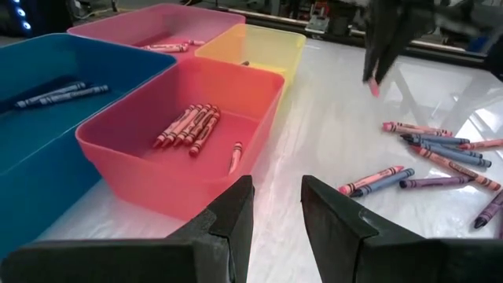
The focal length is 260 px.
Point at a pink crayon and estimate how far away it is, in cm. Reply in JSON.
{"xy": [350, 187], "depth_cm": 24.9}
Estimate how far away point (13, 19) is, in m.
2.292
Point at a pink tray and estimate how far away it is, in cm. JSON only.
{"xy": [171, 181], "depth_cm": 17.3}
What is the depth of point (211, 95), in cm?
33.5
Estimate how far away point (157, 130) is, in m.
0.289
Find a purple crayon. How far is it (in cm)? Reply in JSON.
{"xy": [435, 181], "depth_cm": 27.0}
